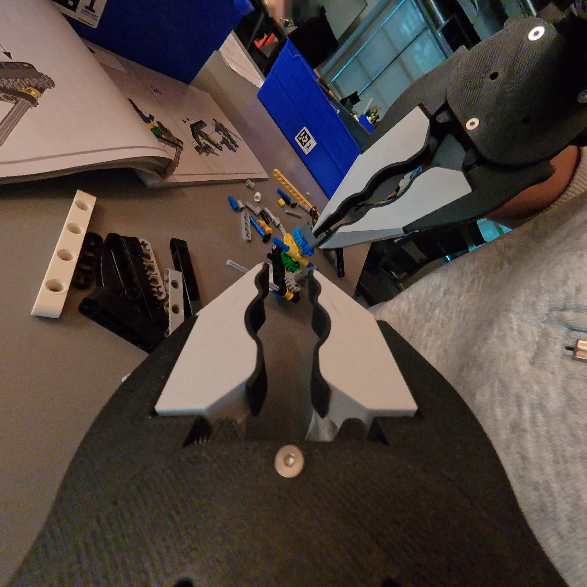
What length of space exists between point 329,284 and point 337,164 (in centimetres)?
45.9

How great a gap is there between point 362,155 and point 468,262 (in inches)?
5.03

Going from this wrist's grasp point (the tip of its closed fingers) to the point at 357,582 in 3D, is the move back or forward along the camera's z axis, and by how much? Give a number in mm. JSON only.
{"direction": "back", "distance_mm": 116}

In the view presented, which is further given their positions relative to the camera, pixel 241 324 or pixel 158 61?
pixel 158 61

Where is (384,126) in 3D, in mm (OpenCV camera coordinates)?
(60, -109, 161)

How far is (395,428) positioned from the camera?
0.197 feet

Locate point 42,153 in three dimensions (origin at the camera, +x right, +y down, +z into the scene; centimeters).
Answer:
(-11.4, -6.3, 11.2)

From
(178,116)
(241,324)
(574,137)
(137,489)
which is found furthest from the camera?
(178,116)

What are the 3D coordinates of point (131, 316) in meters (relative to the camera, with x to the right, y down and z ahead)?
(-0.072, 0.010, 0.109)

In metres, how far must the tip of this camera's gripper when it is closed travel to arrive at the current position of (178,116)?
0.20

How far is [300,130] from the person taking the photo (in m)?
0.49

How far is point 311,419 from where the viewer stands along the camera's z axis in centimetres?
18.2

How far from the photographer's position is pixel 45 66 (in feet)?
0.40

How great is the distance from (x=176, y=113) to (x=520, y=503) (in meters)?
0.35

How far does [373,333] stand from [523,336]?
0.351 feet

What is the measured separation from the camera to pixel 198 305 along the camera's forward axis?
0.478 ft

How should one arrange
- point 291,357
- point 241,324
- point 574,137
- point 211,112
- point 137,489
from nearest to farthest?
point 137,489 < point 241,324 < point 574,137 < point 291,357 < point 211,112

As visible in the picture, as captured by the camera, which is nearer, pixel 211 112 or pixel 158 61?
pixel 158 61

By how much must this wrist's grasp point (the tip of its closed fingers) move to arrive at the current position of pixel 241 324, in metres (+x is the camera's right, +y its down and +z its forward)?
(-0.019, 0.026, -0.062)

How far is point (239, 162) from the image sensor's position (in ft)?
0.94

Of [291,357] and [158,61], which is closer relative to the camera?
[291,357]

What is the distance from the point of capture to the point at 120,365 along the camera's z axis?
0.360 ft

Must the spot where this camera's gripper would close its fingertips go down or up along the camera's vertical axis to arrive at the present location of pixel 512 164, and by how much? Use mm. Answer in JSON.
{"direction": "up", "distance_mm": 53}

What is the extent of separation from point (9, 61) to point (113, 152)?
50 millimetres

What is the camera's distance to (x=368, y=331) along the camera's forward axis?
89 millimetres

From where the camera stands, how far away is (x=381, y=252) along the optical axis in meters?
1.80

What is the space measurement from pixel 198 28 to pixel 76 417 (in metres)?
0.32
